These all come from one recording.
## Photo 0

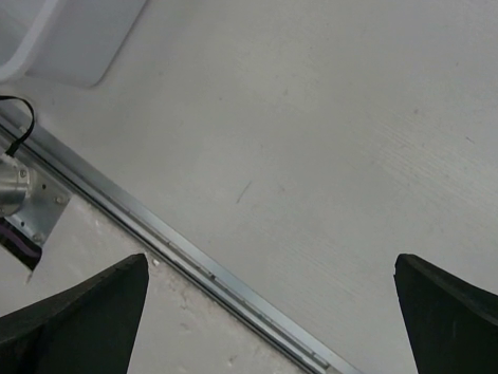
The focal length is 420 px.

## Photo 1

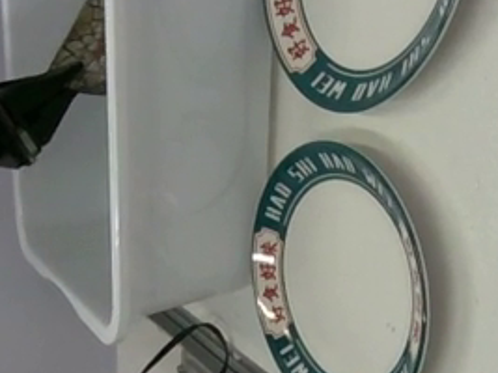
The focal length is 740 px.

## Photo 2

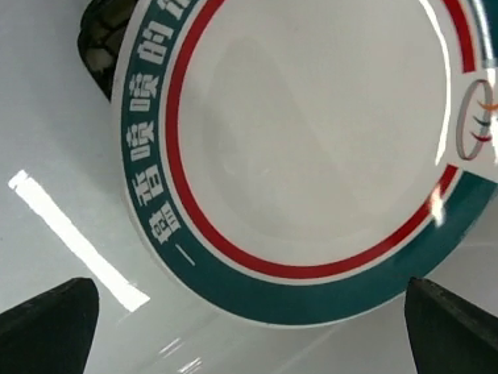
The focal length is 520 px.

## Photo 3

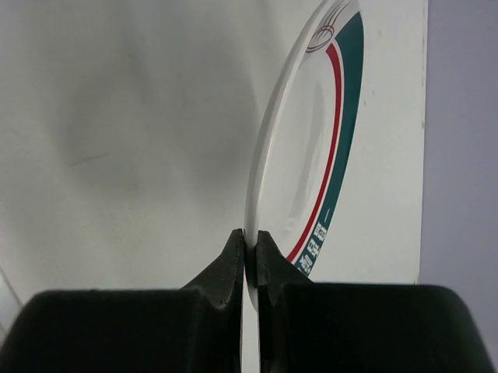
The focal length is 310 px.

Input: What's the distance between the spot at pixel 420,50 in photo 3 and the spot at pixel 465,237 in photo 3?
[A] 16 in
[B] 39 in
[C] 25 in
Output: A
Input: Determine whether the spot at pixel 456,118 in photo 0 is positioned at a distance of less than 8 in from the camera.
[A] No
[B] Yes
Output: A
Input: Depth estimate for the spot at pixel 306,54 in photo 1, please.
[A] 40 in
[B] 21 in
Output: B
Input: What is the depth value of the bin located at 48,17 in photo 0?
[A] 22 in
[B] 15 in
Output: B
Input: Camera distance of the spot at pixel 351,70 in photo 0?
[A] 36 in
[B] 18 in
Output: B
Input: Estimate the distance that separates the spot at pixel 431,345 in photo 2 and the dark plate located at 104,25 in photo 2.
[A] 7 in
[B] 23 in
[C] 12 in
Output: A
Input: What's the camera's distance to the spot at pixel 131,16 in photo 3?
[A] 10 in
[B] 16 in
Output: A
